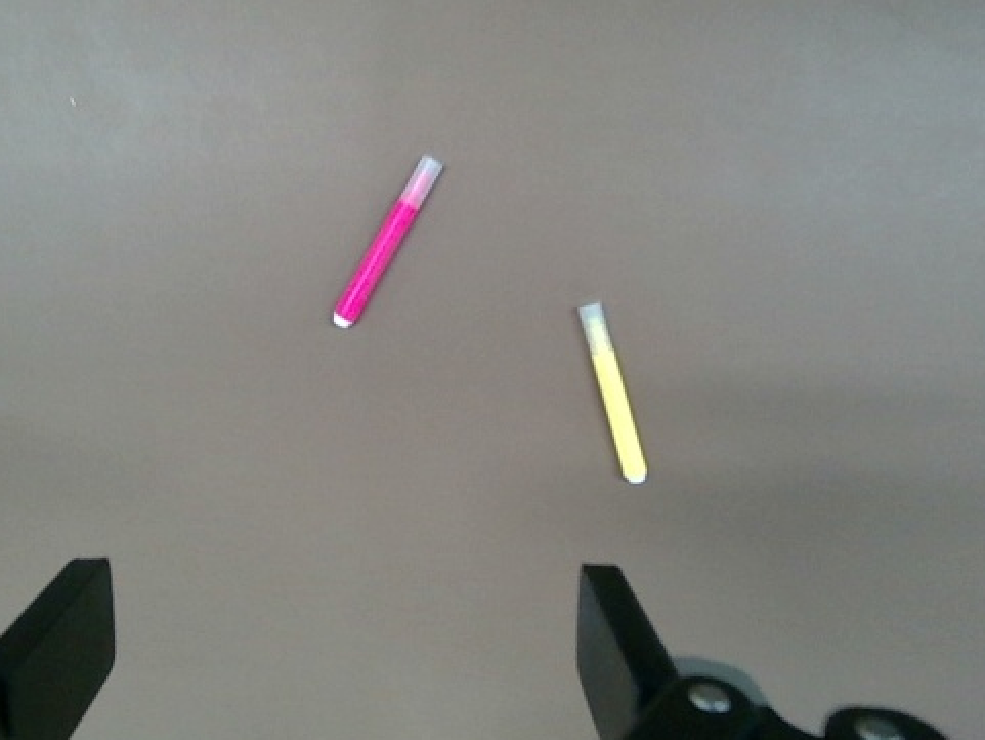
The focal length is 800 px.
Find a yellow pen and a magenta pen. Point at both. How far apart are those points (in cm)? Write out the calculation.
Yellow pen: pixel (594, 320), depth: about 55.1 cm
Magenta pen: pixel (404, 214), depth: about 55.0 cm
Offset in the image plane: about 15.1 cm
Depth offset = 55.1 - 55.0 = 0.1 cm
Distance = sqrt(offset in the image plane^2 + depth offset^2) = sqrt(15.1^2 + 0.1^2) = 15.1 cm
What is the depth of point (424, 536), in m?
0.581
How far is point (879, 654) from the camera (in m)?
0.573
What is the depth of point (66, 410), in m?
0.585
